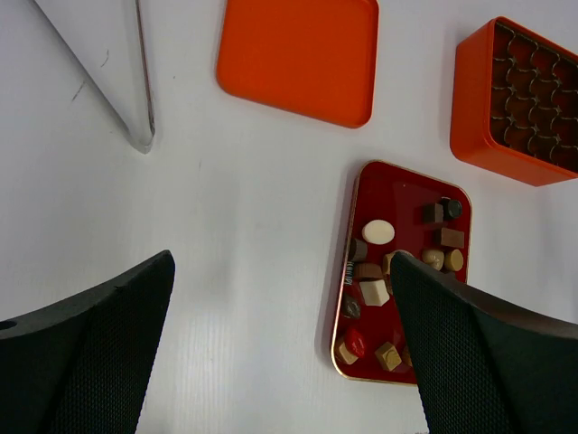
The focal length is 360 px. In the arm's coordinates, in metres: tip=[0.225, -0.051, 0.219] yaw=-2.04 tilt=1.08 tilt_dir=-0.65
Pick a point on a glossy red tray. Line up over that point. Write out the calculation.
Glossy red tray: at (392, 193)
Going straight down, the gripper lands at: (213, 273)
Offset right in the picture ≈ 0.206 m
Offset up in the picture ≈ 0.094 m
Picture right, in the arm's axes = (cos(yaw), sin(yaw)) = (cos(-2.04), sin(-2.04)) = (-0.452, -0.892)
Picture up, in the arm's axes = (-sin(yaw), cos(yaw)) = (0.892, -0.452)
Move = offset right × picture right + offset up × picture up = 0.206 × (-0.452, -0.892) + 0.094 × (0.892, -0.452) = (-0.009, -0.226) m
New position = tip + move = (0.225, -0.051) + (-0.009, -0.226) = (0.216, -0.277) m
Length of the move = √((-0.009)² + (-0.226)²) = 0.226 m
Lined up before the move (within 0.02 m)? 0.226 ≥ 0.02, so no
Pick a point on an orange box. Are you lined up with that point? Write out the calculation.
Orange box: at (512, 155)
Going straight down, the gripper lands at: (213, 273)
Offset right in the picture ≈ 0.352 m
Offset up in the picture ≈ 0.145 m
Picture right, in the arm's axes = (cos(yaw), sin(yaw)) = (cos(-2.04), sin(-2.04)) = (-0.452, -0.892)
Picture up, in the arm's axes = (-sin(yaw), cos(yaw)) = (0.892, -0.452)
Move = offset right × picture right + offset up × picture up = 0.352 × (-0.452, -0.892) + 0.145 × (0.892, -0.452) = (-0.030, -0.380) m
New position = tip + move = (0.225, -0.051) + (-0.030, -0.380) = (0.195, -0.431) m
Length of the move = √((-0.030)² + (-0.380)²) = 0.381 m
Lined up (within 0.02 m)? 0.381 ≥ 0.02, so no
